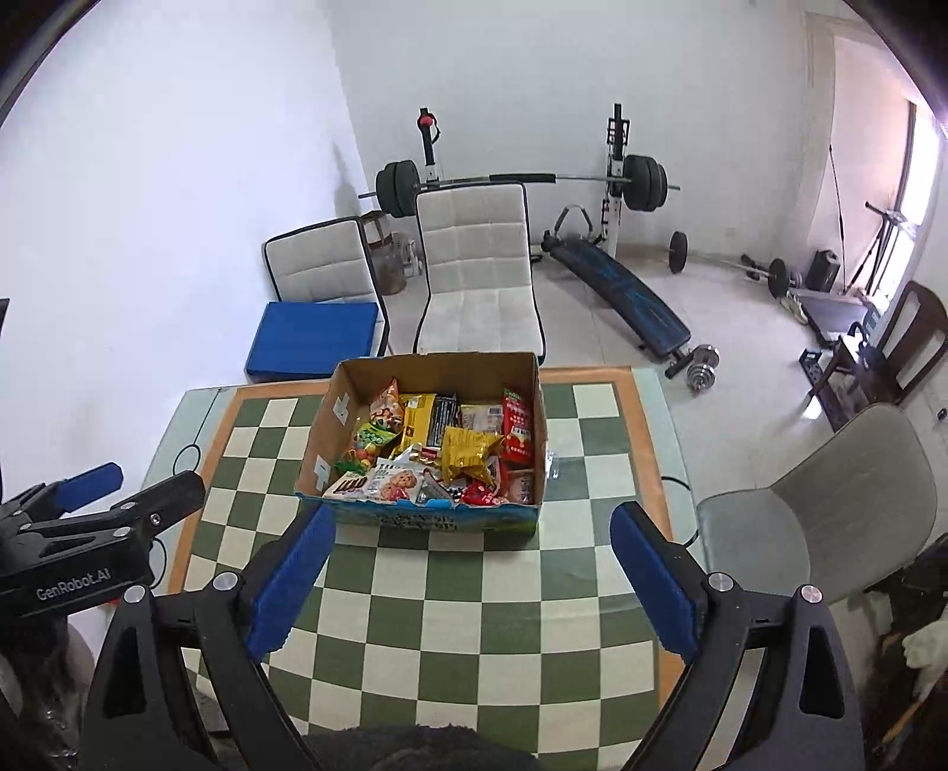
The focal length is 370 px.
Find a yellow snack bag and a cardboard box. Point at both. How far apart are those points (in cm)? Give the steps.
Yellow snack bag: pixel (466, 451), depth ≈ 50.2 cm
Cardboard box: pixel (472, 376), depth ≈ 59.5 cm
Difference across the image ≈ 10.8 cm
Depth difference = 59.5 - 50.2 = 9.3 cm
Straight-line distance = √(difference across the image² + depth difference²) = √(10.8² + 9.3²) = 14.3 cm
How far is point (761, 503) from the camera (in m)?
0.675
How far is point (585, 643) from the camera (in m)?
0.380
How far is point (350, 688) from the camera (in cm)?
36.1
